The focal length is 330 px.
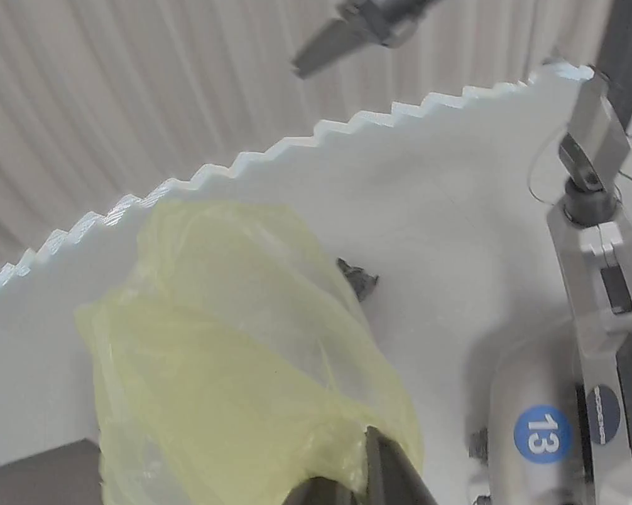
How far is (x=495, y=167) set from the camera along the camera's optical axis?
1146mm

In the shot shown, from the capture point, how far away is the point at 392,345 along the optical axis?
0.813 metres

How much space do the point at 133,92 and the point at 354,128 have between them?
0.950 meters

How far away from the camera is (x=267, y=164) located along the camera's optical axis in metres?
1.416

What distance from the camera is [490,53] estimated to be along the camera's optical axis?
130.1 centimetres

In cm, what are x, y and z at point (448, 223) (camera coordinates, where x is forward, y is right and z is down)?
(102.2, 43.5, -10.0)

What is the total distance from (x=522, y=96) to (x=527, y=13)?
43.5 cm

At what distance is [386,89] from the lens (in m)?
1.360

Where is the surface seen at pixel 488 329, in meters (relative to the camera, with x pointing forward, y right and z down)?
(0.782, 0.458, 0.206)

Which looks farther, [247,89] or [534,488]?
[247,89]

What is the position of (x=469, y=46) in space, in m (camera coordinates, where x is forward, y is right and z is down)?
(1.256, 0.685, -0.969)

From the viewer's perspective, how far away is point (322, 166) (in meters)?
1.325

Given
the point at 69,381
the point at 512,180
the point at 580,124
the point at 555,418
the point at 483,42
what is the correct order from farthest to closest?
the point at 483,42, the point at 512,180, the point at 69,381, the point at 555,418, the point at 580,124

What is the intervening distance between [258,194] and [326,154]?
0.346 metres

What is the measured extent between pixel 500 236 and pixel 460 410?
567mm

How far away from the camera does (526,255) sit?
0.882 metres

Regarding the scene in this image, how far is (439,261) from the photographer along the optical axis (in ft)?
3.090

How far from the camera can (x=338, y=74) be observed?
1.271 meters

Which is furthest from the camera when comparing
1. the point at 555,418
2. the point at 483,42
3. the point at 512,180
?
the point at 483,42

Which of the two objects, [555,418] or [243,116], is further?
[243,116]

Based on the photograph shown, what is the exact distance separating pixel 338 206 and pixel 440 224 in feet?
1.204

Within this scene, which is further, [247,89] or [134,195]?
[134,195]

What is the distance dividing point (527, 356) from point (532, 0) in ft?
5.290
